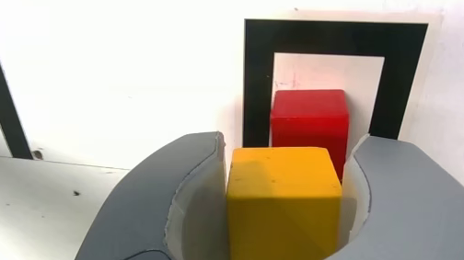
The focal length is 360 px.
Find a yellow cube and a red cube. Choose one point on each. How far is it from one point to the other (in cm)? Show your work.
Yellow cube: pixel (295, 216), depth: about 12.1 cm
Red cube: pixel (309, 118), depth: about 18.5 cm
Offset across the image: about 4.7 cm
Depth offset = 18.5 - 12.1 = 6.4 cm
Straight-line distance = sqrt(offset across the image^2 + depth offset^2) = sqrt(4.7^2 + 6.4^2) = 7.9 cm
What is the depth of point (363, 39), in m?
0.197
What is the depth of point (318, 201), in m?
0.119
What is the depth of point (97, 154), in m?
0.273
